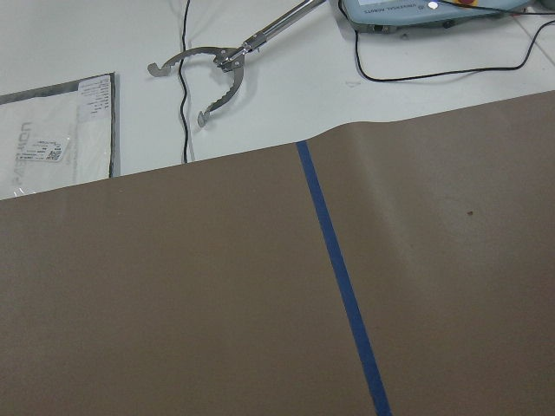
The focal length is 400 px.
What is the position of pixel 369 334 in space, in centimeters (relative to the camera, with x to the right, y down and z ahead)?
(6.8, 9.2, 29.8)

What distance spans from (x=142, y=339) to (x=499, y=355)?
262mm

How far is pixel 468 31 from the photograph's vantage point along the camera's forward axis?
0.627 metres

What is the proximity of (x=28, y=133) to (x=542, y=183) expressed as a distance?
632 millimetres

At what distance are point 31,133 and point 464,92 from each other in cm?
61.4

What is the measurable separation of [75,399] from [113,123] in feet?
1.283

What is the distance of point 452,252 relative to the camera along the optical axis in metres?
0.328

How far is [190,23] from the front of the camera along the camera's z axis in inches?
27.03

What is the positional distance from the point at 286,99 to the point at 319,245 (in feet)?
1.006

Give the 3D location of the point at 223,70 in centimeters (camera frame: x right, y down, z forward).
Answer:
(-8.1, -20.8, 60.0)

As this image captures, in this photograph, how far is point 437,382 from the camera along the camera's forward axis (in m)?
0.278

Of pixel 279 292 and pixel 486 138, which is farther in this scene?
pixel 486 138

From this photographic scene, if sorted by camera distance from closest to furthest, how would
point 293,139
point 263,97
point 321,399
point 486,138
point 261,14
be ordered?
point 321,399, point 486,138, point 293,139, point 263,97, point 261,14

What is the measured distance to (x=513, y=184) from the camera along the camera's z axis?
14.07 inches

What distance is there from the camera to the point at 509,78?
22.66 inches

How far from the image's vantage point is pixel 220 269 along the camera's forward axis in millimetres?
335

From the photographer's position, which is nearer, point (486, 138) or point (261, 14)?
point (486, 138)

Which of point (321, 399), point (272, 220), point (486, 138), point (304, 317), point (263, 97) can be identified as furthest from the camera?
point (263, 97)

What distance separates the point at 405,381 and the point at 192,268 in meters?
0.184

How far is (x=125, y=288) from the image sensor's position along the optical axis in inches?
13.11

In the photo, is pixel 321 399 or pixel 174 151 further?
pixel 174 151

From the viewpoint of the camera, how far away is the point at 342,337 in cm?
29.9

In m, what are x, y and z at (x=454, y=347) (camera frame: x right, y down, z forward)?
(0.127, 0.099, 0.289)
